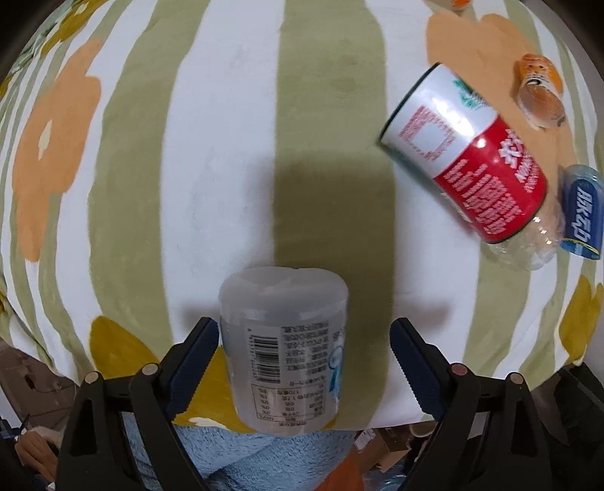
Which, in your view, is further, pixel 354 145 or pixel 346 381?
pixel 346 381

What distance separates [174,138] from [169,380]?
5.68 inches

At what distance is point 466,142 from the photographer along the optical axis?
8.0cm

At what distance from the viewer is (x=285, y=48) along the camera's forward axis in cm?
11.5

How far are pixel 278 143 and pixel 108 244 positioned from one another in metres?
0.153

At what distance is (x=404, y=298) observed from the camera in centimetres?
15.1

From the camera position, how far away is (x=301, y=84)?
0.124 metres

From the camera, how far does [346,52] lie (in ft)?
0.379

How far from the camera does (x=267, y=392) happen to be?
0.102 m

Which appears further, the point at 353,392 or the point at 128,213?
the point at 353,392

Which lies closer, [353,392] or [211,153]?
[211,153]

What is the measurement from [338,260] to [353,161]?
6.1 cm

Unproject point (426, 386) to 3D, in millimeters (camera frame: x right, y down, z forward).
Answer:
(50, 57, 75)

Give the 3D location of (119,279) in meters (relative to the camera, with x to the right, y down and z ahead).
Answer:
(-0.149, 0.024, 0.142)

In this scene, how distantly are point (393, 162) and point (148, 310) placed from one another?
0.204 meters

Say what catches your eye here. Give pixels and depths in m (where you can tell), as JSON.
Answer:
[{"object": "striped floral blanket", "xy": [226, 150], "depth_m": 0.132}, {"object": "cup", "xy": [283, 340]}, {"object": "red can", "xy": [471, 159], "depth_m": 0.083}]

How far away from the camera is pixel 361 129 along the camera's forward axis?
12.9 centimetres

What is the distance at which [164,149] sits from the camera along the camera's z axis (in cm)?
12.9
